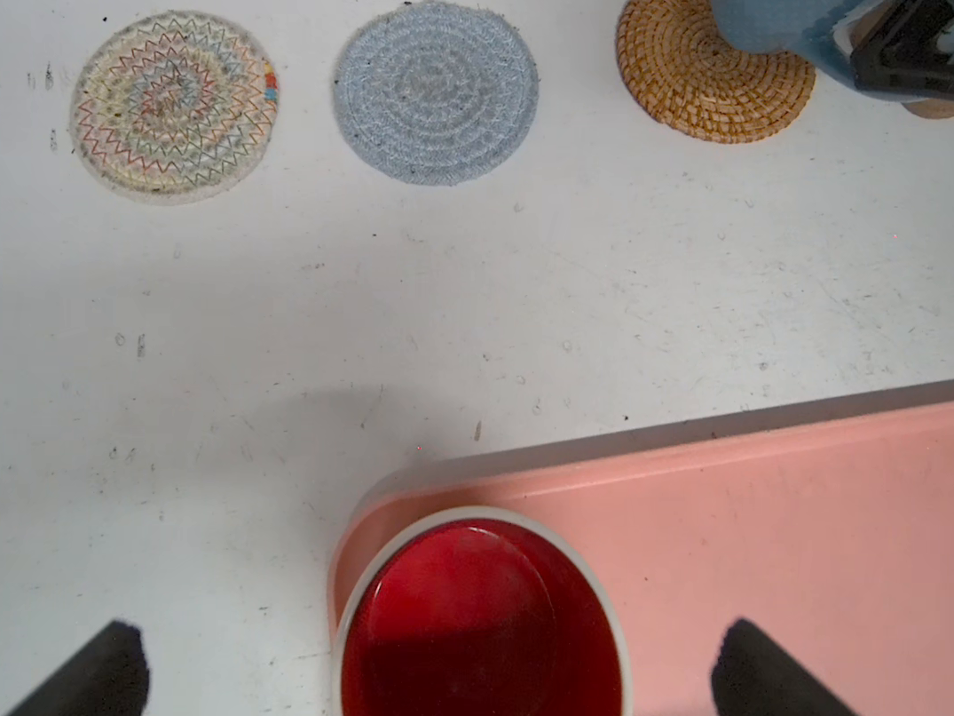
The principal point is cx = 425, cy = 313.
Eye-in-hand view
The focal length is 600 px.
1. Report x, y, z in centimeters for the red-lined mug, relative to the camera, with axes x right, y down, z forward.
[2.3, 14.2, 22.9]
